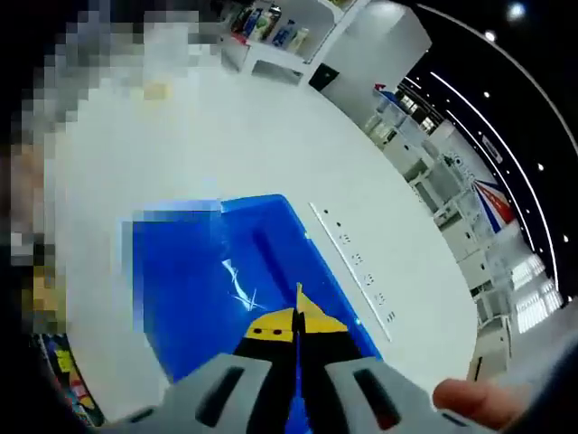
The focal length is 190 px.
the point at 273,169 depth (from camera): 345 mm.
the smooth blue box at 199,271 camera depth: 185 mm.
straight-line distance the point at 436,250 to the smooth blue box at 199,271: 669 mm.
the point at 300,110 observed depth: 608 mm.
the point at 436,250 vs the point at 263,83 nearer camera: The point at 436,250.
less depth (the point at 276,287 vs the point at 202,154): The point at 276,287.
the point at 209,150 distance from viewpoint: 298 mm.
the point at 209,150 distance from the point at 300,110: 438 mm.
